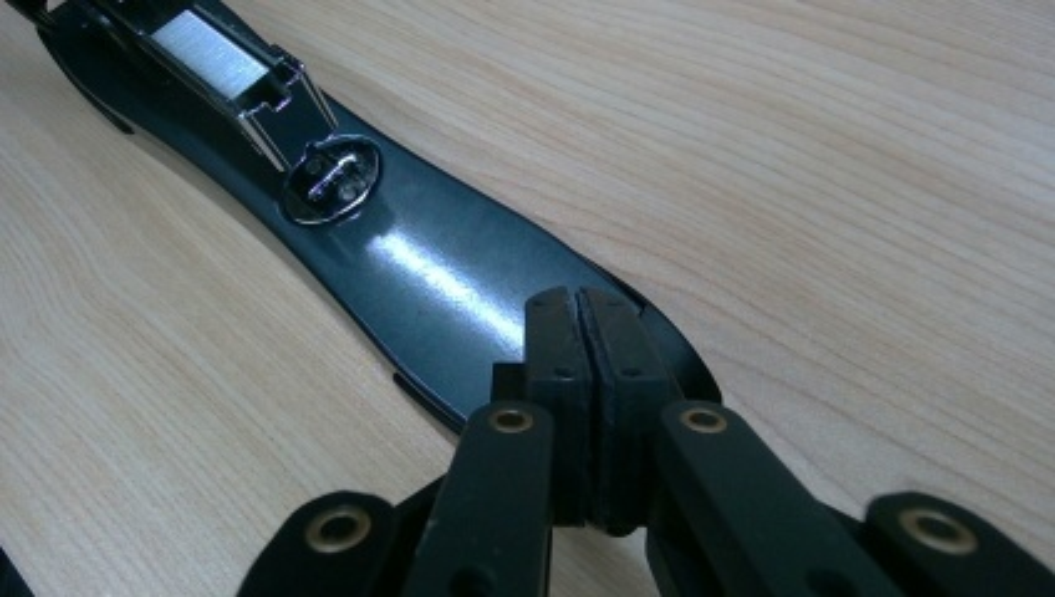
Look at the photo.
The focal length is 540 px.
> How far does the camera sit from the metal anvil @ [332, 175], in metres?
approximately 0.140 metres
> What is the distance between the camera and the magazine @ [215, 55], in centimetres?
approximately 12.4 centimetres
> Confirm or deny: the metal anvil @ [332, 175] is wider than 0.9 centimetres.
yes
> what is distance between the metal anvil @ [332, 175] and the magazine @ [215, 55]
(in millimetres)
approximately 36 millimetres
